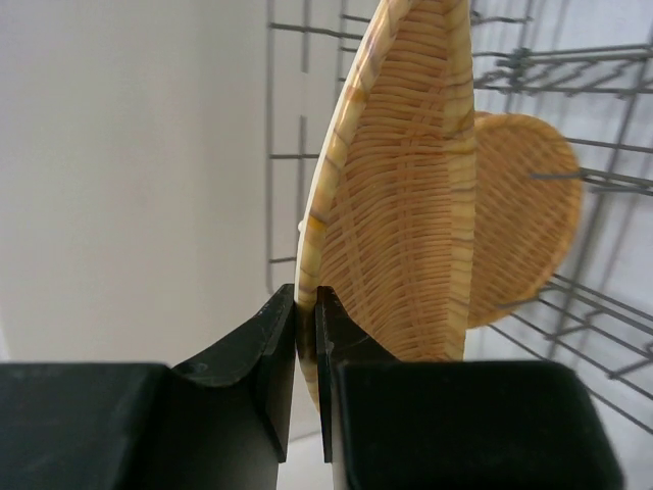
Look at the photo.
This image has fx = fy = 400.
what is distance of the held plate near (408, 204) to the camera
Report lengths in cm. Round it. I'd estimate 17 centimetres.
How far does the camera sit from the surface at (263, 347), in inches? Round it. The camera is 3 inches from the surface at (263, 347).
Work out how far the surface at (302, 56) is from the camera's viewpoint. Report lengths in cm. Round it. The camera is 51 centimetres from the surface at (302, 56).
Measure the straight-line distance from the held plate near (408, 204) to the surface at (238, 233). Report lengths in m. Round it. Around 0.43 metres, point to point.
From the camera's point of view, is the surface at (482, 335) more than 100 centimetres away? No
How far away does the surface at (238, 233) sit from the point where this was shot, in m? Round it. The camera is 0.56 metres from the surface at (238, 233).
